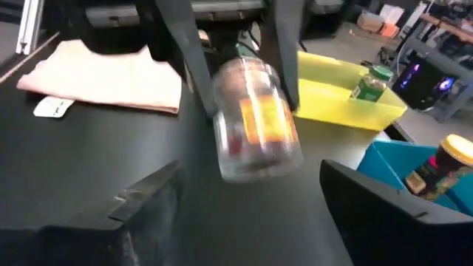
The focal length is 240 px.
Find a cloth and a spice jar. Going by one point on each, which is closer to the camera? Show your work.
Cloth: at (128, 80), depth: about 41.1 cm
Spice jar: at (372, 86), depth: about 49.4 cm
Compare the depths: 41.1 < 49.4
Answer: cloth
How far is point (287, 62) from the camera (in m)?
0.131
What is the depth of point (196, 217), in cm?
27.1
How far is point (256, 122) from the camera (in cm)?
10.7
